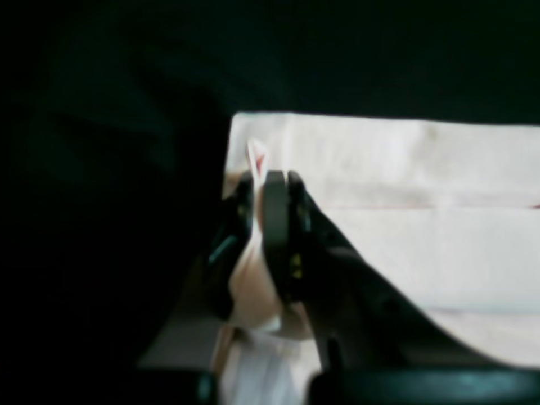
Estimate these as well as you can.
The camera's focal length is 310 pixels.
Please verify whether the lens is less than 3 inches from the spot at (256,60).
No

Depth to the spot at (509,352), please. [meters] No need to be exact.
Approximately 0.12 meters

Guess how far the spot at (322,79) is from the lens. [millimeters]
Approximately 158 millimeters

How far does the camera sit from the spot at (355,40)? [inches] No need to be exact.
Approximately 6 inches

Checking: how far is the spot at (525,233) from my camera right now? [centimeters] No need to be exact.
Approximately 12 centimeters

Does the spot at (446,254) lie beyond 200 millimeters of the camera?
No

